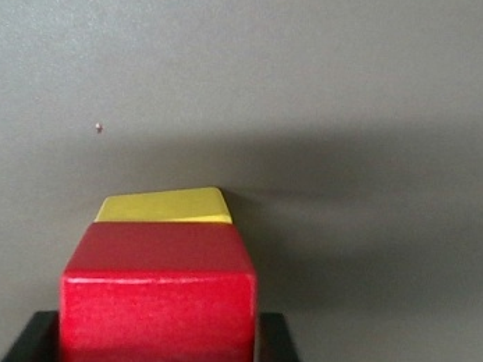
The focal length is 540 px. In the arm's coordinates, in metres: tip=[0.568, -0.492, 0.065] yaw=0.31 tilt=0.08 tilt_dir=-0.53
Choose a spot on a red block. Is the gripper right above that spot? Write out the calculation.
Red block: pixel (157, 295)
Where the gripper would land: (158, 339)
Offset right in the picture ≈ 0.002 m
Offset up in the picture ≈ 0.025 m
Picture right, in the arm's axes = (cos(yaw), sin(yaw)) = (cos(0.31), sin(0.31)) = (0.952, 0.305)
Picture up, in the arm's axes = (-sin(yaw), cos(yaw)) = (-0.305, 0.952)
Move = offset right × picture right + offset up × picture up = 0.002 × (0.952, 0.305) + 0.025 × (-0.305, 0.952) = (-0.006, 0.024) m
New position = tip + move = (0.568, -0.492) + (-0.006, 0.024) = (0.562, -0.468) m
Length of the move = √((-0.006)² + 0.024²) = 0.025 m
Lined up (within 0.02 m)? 0.025 ≥ 0.02, so no
